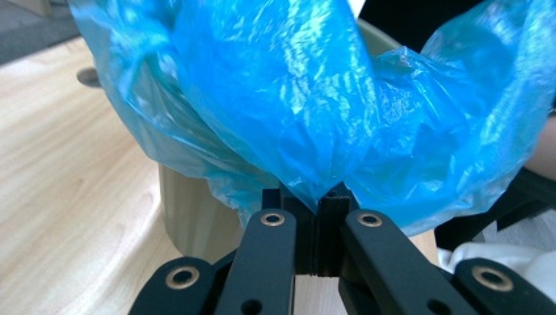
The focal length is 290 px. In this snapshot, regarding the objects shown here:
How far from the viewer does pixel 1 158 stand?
0.270 metres

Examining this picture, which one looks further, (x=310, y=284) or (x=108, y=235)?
(x=310, y=284)

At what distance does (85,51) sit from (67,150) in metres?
0.202

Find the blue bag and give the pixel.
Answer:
[295, 112]

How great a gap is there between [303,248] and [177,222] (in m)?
0.176

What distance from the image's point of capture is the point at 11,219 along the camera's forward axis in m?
0.237

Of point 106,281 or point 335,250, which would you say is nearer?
point 335,250

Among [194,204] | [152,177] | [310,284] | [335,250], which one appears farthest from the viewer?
[152,177]

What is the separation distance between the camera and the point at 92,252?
24.1cm

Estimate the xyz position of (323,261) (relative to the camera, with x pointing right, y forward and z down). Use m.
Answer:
(0.013, 0.085, 0.031)

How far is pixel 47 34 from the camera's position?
1.460 metres

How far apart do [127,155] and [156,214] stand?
0.277ft

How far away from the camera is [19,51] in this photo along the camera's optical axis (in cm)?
130.5

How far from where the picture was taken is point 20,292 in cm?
20.8

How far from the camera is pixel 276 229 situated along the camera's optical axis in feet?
0.224

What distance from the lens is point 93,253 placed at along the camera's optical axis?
9.44 inches

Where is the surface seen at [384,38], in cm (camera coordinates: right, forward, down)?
(9.4, 24.8, -10.4)

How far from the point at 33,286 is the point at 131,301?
0.070 metres
